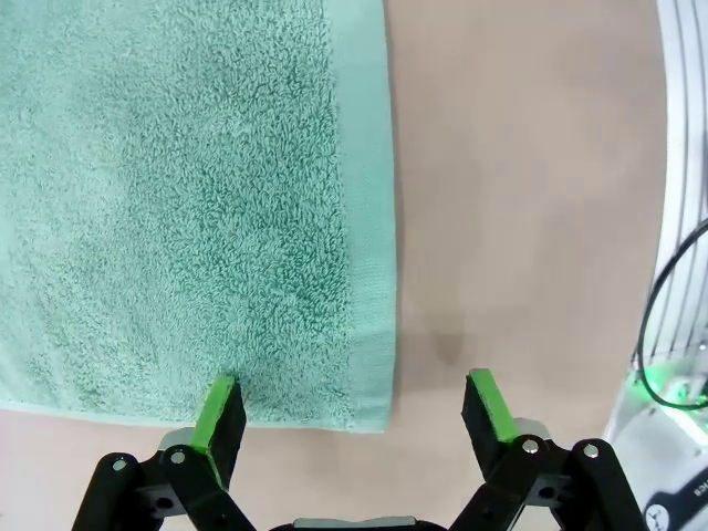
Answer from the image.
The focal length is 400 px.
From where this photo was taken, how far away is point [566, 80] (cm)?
11.4 cm
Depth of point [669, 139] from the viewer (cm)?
25.3 cm
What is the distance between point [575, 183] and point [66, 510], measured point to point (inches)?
14.2 in
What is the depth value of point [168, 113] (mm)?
117 mm
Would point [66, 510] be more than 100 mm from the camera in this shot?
Yes
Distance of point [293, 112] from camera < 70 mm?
No
